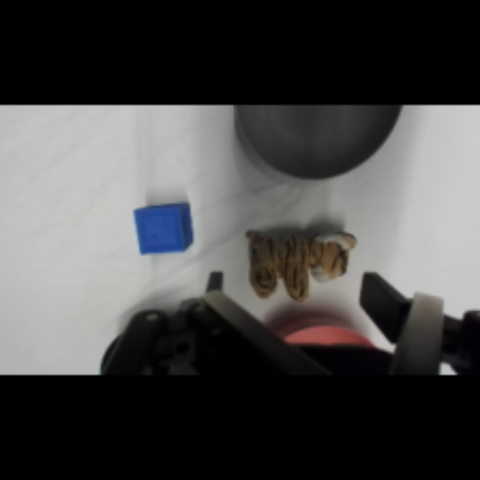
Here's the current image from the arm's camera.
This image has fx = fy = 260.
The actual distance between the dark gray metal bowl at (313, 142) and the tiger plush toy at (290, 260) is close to six inches.
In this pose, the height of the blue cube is two inches.
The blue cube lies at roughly twelve inches from the camera.
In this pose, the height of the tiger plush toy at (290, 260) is three inches.
